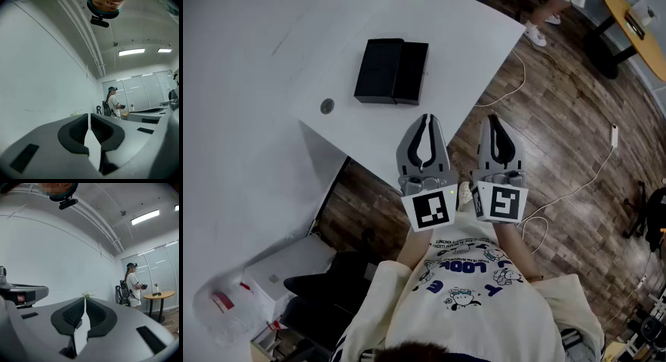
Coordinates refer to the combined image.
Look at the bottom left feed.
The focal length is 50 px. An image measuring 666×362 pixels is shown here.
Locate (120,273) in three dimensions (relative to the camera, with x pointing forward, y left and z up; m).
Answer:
(2.342, -1.466, -0.025)

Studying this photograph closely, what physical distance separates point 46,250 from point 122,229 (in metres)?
3.25

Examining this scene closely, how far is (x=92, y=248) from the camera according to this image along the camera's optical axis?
4.483 ft

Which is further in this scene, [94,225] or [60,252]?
[94,225]

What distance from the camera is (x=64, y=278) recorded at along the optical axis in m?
0.66

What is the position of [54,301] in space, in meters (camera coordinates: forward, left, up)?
(0.507, 0.410, -0.346)

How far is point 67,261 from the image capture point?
0.76m

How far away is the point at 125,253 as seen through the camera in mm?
2265

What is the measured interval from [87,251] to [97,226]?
35.59 inches

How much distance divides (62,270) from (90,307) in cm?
69.6

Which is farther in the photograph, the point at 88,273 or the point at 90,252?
the point at 90,252

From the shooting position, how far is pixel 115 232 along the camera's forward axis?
170.9cm

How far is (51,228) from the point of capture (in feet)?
2.09

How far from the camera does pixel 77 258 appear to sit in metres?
0.92

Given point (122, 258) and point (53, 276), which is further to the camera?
point (122, 258)

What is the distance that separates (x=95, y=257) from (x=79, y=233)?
2.431 ft

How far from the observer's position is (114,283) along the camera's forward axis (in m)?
1.89
